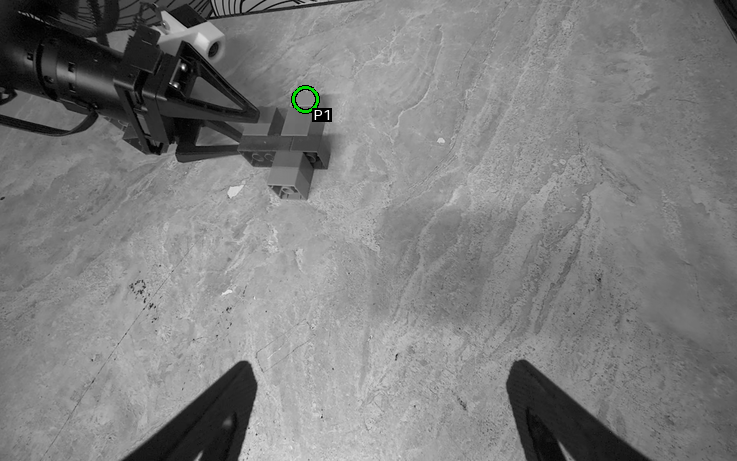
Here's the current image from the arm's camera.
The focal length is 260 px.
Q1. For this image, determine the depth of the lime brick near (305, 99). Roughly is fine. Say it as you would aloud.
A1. Thirty-one centimetres

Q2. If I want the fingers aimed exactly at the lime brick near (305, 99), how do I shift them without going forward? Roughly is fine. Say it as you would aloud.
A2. Left by nine centimetres / up by eight centimetres

